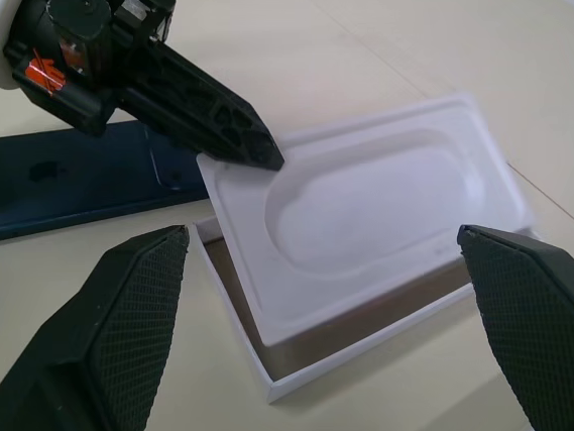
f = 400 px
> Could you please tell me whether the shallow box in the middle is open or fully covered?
Open, partly uncovered
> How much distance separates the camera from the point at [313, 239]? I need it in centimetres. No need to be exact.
17
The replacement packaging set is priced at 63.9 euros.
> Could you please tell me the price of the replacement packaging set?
The replacement packaging set costs 63.9 euros.
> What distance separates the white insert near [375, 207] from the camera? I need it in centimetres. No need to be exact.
19
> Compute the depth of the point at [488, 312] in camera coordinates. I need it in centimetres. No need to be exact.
9
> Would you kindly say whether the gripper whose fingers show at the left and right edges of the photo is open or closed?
It is open
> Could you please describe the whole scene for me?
A white tray-like piece with an oval recess is tilted over a shallow white-edged box on a pale surface, with a black mechanical arm or finger at its upper left corner. A flat, dark blue object lies to the left. Two dark, textured gripper fingers frame the view at the lower left and right.
